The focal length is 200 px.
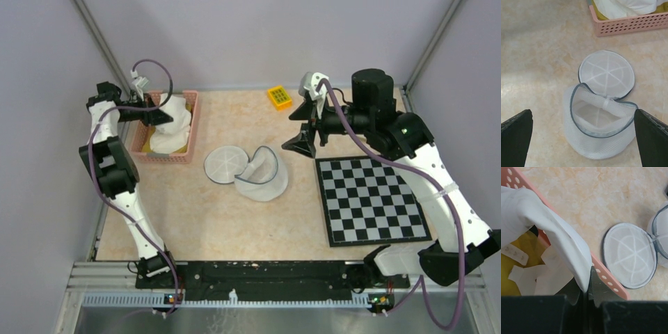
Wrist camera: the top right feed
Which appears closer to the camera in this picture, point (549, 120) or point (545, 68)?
point (549, 120)

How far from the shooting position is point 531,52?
600 millimetres

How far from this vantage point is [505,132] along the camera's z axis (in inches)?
3.89

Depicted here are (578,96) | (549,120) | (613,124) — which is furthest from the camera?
(549,120)

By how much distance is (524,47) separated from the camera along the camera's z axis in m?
0.606

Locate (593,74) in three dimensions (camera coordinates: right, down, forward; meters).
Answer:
(0.025, -0.025, 0.559)

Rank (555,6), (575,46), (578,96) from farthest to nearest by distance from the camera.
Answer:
(555,6), (575,46), (578,96)

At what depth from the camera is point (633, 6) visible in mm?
578

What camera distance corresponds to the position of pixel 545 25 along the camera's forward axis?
641 mm

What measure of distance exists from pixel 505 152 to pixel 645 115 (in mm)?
83

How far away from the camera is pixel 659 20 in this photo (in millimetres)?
610

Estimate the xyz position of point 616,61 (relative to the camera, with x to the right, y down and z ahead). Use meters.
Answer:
(0.094, -0.064, 0.585)

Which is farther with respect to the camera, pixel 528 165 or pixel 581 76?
pixel 581 76

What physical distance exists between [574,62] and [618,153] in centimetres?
28.4

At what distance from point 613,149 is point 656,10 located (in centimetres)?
45.2

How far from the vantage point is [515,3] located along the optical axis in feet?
2.194

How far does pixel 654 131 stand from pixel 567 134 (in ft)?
1.287

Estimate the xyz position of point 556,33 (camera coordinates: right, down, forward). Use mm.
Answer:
(-86, -156, 631)

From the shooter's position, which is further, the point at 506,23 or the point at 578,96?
the point at 506,23

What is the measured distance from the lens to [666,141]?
0.089m

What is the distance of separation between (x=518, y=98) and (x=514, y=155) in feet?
1.493

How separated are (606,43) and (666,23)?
203 mm

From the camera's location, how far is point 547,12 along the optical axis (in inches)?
26.05
